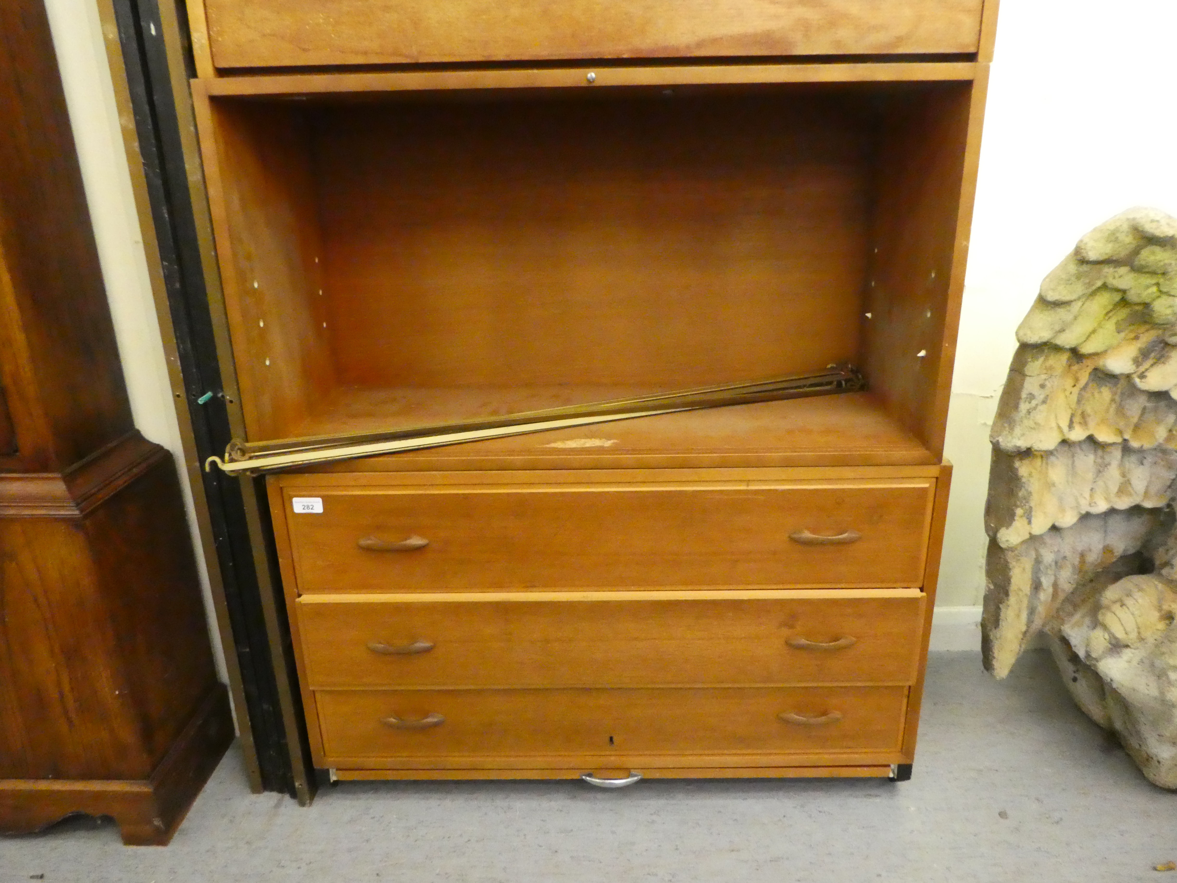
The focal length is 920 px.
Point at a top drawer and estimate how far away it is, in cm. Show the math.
Location: (609, 535)
Edge pixels: (293, 539), (929, 525)
Size in pixels = sqrt((929 - 293)**2 + (539 - 525)**2) = 636 px
Real size ~ 79.1 cm
Distance from the camera = focal length * real size / size in pixels = 920 * 79.1 / 636 = 114.4 cm
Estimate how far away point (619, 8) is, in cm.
97.5
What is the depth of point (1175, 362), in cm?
113.3
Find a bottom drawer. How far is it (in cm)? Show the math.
Location: (603, 724)
Edge pixels: (320, 724), (899, 719)
Size in pixels = sqrt((899 - 320)**2 + (724 - 719)**2) = 579 px
Real size ~ 78.3 cm
Distance from the camera = focal length * real size / size in pixels = 920 * 78.3 / 579 = 124.4 cm
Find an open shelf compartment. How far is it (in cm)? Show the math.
Location: (597, 257)
Edge pixels: (220, 251), (962, 268)
Size in pixels = sqrt((962 - 220)**2 + (268 - 251)**2) = 742 px
Real size ~ 104.4 cm
Distance from the camera = focal length * real size / size in pixels = 920 * 104.4 / 742 = 129.4 cm
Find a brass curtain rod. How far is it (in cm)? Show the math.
Location: (525, 423)
Edge pixels: (205, 465), (859, 376)
Size in pixels = sqrt((859 - 205)**2 + (465 - 376)**2) = 660 px
Real size ~ 84.0 cm
Distance from the camera = focal length * real size / size in pixels = 920 * 84.0 / 660 = 117.1 cm
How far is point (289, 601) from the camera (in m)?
1.178
